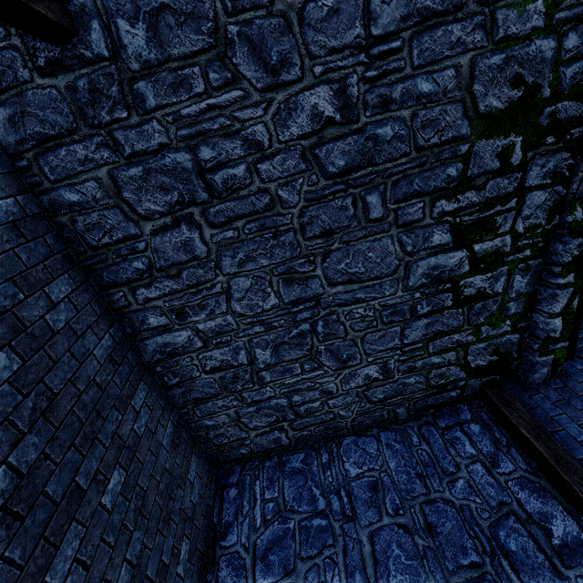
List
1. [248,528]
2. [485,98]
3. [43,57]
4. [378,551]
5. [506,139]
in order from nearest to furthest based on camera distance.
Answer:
[43,57], [485,98], [506,139], [378,551], [248,528]

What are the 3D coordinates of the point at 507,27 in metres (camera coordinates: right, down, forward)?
(1.91, -2.33, 2.57)

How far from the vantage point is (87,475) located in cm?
248

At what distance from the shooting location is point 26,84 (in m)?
2.42

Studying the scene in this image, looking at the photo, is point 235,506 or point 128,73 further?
point 235,506

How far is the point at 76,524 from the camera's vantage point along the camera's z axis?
226 cm

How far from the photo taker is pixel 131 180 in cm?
282

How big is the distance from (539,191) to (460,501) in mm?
3865

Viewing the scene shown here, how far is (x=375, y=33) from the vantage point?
250 centimetres

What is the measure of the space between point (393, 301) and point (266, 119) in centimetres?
255

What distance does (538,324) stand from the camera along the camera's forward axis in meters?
4.05

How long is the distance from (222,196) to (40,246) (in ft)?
5.65

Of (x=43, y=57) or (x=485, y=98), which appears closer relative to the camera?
(x=43, y=57)

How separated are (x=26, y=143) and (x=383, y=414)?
5.49 m

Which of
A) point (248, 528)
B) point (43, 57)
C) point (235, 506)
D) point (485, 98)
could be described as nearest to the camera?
point (43, 57)

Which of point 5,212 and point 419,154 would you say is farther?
point 419,154

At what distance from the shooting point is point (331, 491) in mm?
4191

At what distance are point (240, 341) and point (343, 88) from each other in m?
2.97

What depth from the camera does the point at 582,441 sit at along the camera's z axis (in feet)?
11.9

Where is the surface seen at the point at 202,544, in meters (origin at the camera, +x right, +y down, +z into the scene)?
(-1.17, 3.33, 3.85)

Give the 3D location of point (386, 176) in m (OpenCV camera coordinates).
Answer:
(0.99, -1.20, 3.04)

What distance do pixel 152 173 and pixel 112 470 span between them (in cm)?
285

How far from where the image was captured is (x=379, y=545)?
3537 millimetres
